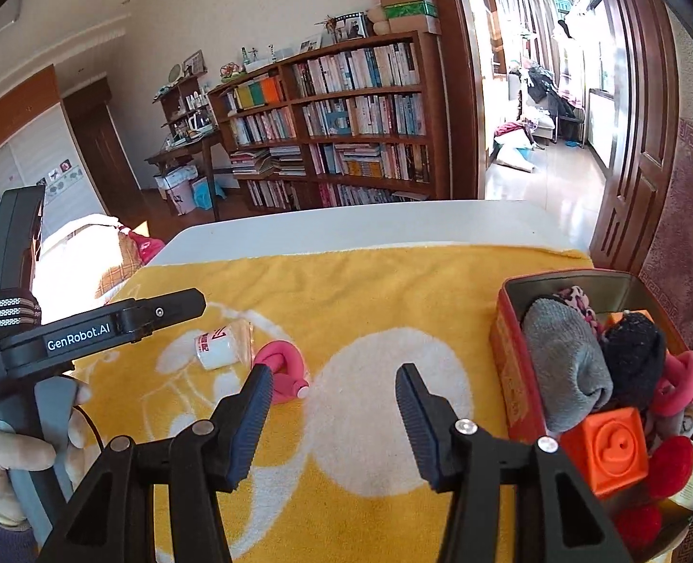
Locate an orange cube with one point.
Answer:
(612, 447)

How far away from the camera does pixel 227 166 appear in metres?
2.386

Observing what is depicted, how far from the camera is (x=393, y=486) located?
0.537 ft

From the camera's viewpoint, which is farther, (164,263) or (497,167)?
(497,167)

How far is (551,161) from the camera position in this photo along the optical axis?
8.188 ft

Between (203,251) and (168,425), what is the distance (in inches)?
14.33

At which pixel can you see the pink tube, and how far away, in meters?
(282, 365), 0.255 meters

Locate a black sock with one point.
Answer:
(634,351)

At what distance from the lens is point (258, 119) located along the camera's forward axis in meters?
1.742

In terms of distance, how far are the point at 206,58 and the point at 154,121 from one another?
157.1 centimetres

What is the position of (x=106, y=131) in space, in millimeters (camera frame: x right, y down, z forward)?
(-3981, -2616, 3201)

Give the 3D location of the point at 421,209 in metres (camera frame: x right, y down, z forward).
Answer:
(0.129, -0.123, 0.483)

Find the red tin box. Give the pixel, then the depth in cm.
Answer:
(514, 365), 18.0 cm

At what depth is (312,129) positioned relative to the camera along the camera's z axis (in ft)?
5.157

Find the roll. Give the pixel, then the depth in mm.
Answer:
(215, 349), 256 mm

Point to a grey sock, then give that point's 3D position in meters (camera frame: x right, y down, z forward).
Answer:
(564, 361), at (0.123, 0.042, 0.127)

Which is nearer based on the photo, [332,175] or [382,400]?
[382,400]

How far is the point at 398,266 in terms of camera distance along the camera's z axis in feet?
1.179

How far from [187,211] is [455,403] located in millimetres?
3178

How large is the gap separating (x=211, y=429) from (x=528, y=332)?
7.57 inches

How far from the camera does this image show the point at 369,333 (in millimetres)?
283

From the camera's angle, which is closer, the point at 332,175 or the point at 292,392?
the point at 292,392

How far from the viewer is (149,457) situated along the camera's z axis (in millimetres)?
59
